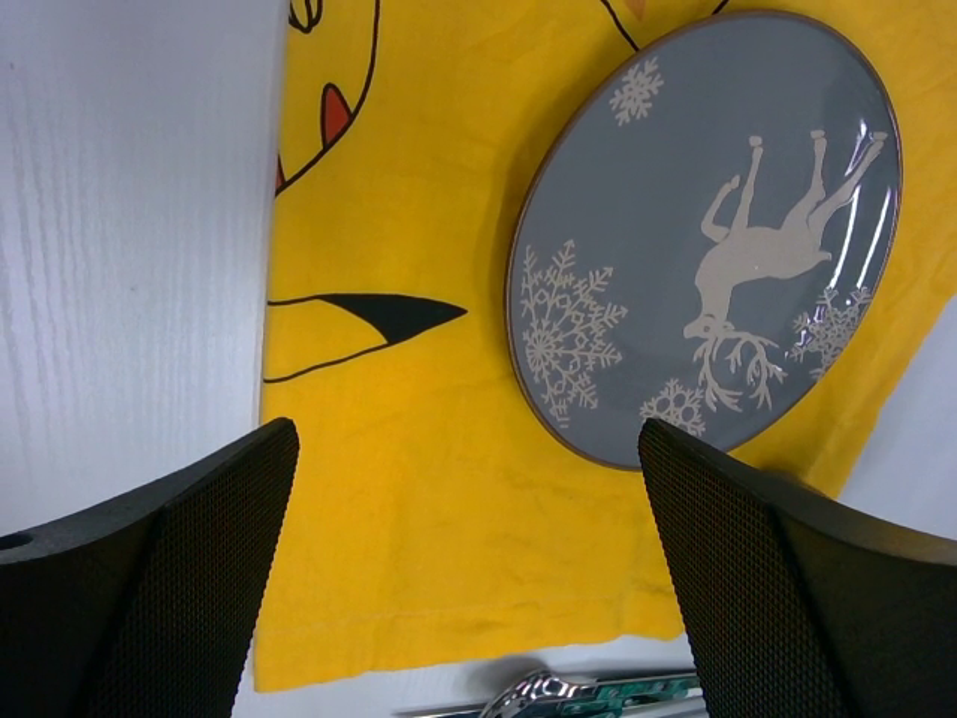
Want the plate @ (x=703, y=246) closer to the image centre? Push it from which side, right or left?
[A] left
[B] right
[B]

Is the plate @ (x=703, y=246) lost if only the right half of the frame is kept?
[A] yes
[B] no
[B]

